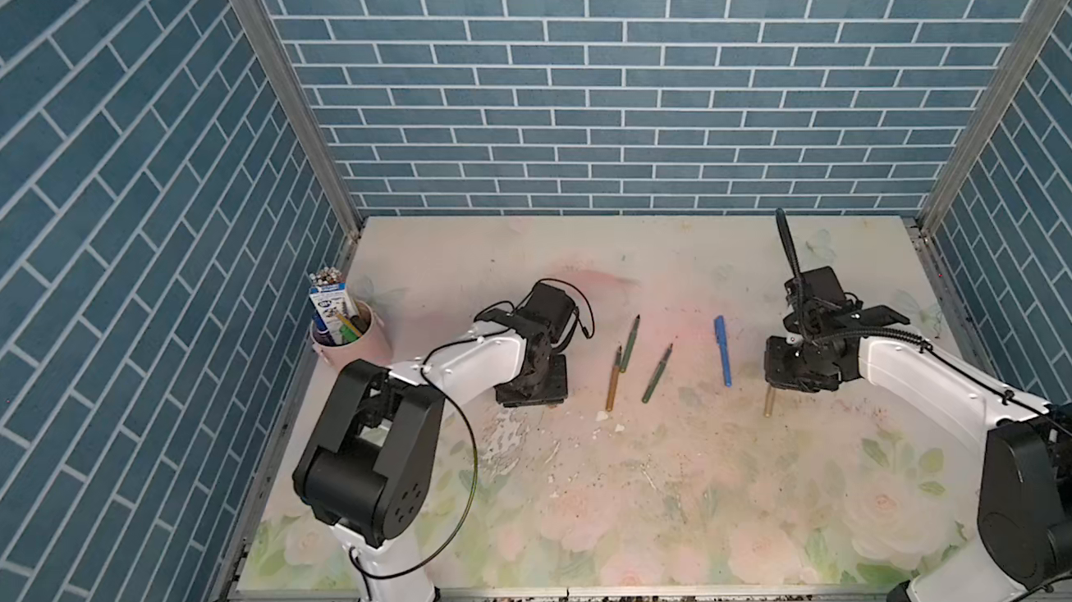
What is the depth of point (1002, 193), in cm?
105.2
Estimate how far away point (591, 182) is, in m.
1.196
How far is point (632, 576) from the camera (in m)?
0.812
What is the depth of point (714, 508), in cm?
87.3
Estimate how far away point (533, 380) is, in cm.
79.2
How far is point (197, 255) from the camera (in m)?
0.801
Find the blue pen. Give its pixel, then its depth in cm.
(721, 334), 105.6 cm
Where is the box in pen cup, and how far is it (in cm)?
(328, 287), 87.1 cm
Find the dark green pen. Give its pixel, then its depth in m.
(625, 360), 1.024 m
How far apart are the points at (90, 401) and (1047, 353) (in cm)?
126.1
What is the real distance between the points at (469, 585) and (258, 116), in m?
0.779
